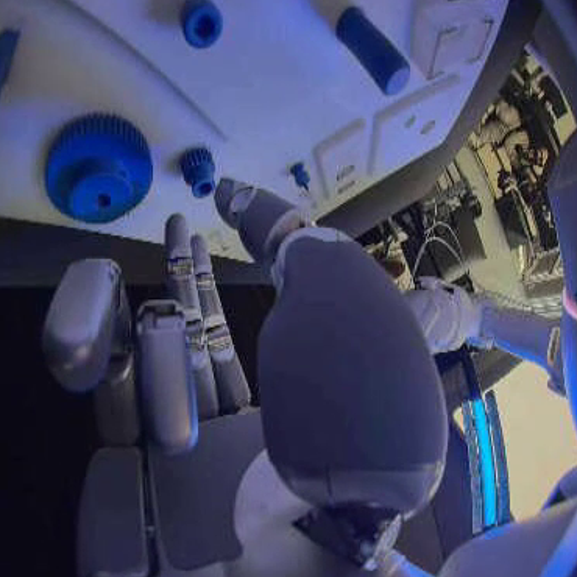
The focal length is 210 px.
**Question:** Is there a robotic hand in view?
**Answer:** Yes, a grey robotic hand is in view.

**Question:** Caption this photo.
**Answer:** Robot hand reaching toward a white board with blue parts

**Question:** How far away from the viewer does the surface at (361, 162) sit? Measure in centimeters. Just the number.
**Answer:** 22.1

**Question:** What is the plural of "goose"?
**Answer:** Geese

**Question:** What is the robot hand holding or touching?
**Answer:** Perhaps touching the small blue gear

